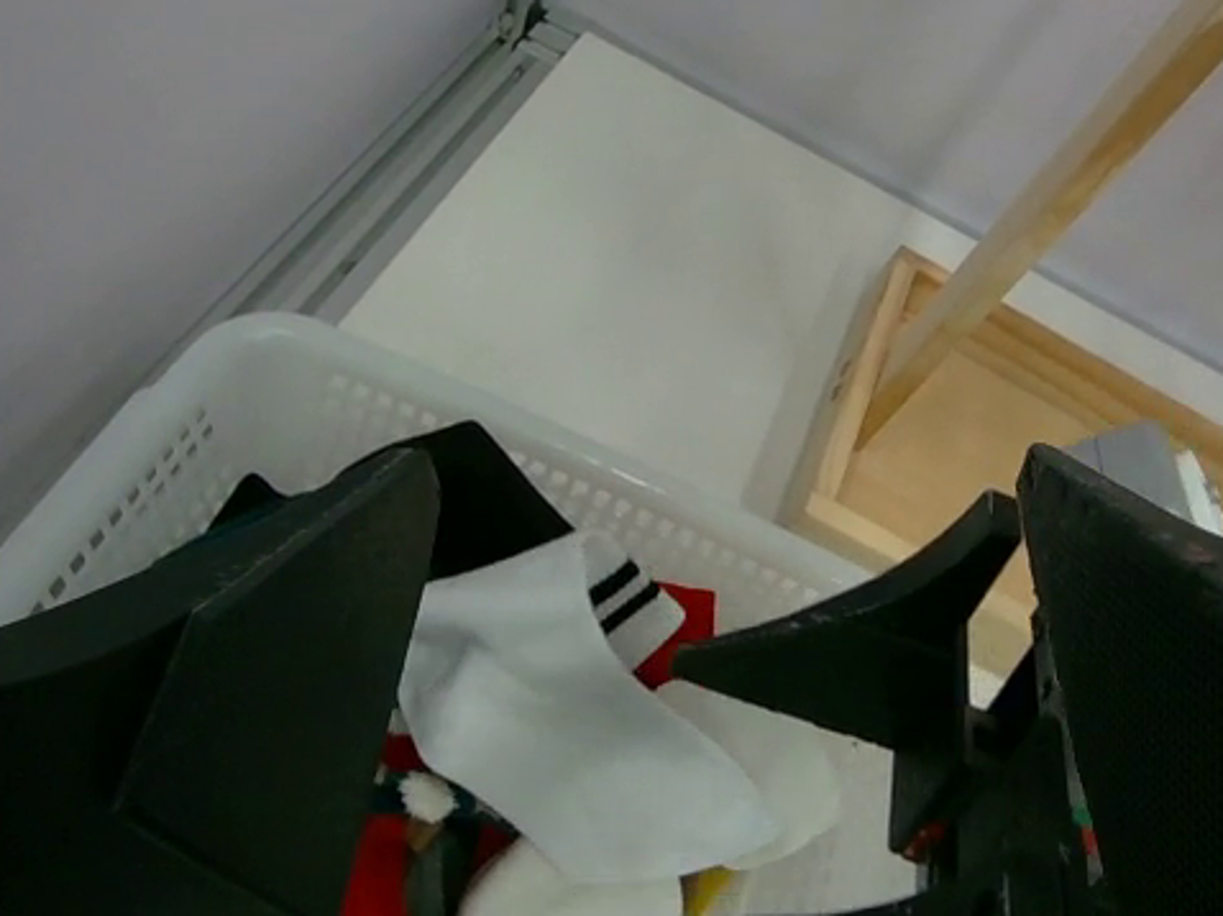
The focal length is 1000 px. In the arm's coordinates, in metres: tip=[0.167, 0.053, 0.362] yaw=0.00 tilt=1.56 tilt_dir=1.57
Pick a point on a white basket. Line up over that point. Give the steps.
White basket: at (275, 395)
Spot straight below the gripper: (425, 885)
Offset right in the picture ~ -0.103 m
Offset up in the picture ~ 0.175 m
Picture right, in the arm's axes = (cos(yaw), sin(yaw)) = (cos(0.00), sin(0.00)) = (1.000, 0.000)
Picture up, in the arm's axes = (-sin(yaw), cos(yaw)) = (0.000, 1.000)
Move = offset right * picture right + offset up * picture up = -0.103 * (1.000, 0.000) + 0.175 * (0.000, 1.000) = (-0.103, 0.175) m
New position = tip + move = (0.167, 0.053) + (-0.103, 0.175) = (0.064, 0.228) m
Distance to move = sqrt((-0.103)**2 + 0.175**2) = 0.203 m
Lined up before the move (within 0.02 m)? 0.203 >= 0.02, so no
